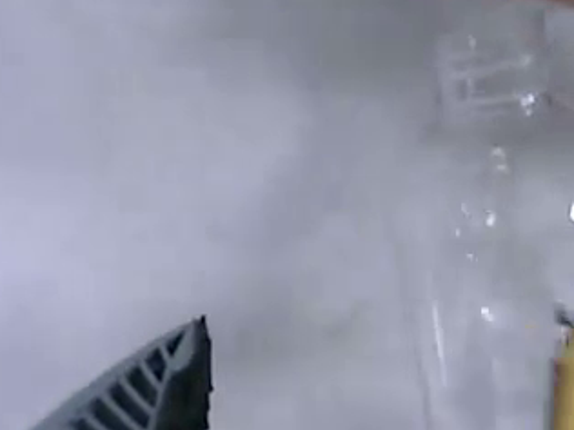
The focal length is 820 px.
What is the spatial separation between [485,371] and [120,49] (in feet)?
0.330

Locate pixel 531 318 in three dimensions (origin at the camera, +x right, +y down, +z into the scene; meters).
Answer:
(0.051, 0.022, 0.175)

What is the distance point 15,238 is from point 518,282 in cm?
10.2

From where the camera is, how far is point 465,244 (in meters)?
0.169

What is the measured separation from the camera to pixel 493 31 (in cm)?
15.7

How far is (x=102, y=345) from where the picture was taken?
0.165 m

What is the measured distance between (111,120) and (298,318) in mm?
55

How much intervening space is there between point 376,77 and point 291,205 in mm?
30

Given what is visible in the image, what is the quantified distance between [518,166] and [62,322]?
3.79 inches

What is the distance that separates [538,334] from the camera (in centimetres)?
17.6

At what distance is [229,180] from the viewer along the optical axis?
159 millimetres

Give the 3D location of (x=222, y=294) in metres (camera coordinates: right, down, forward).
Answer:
(-0.013, 0.016, 0.165)

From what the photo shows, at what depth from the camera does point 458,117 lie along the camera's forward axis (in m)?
0.161

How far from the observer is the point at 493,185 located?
166 mm

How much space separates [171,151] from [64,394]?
5.5 centimetres

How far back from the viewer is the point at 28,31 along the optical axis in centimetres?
14.7

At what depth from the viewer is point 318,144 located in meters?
0.159

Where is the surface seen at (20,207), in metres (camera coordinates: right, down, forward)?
(-0.051, -0.001, 0.156)
